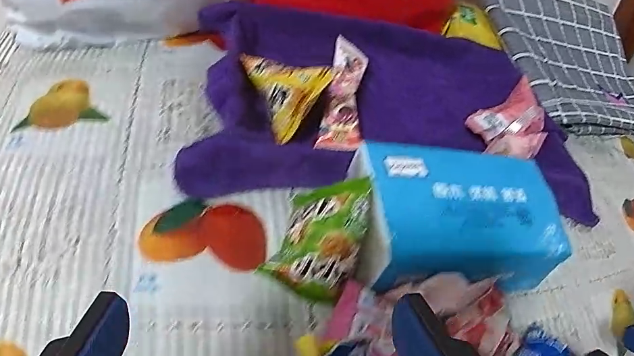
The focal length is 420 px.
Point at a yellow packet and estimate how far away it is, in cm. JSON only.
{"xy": [288, 87], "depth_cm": 29.9}
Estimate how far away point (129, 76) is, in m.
0.354
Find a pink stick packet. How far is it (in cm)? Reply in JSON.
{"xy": [344, 103], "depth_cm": 32.3}
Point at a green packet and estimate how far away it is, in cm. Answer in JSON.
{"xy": [321, 237], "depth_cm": 22.3}
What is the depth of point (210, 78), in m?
0.324
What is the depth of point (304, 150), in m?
0.276
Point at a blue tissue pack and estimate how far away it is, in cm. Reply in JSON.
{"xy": [464, 214], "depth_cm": 22.6}
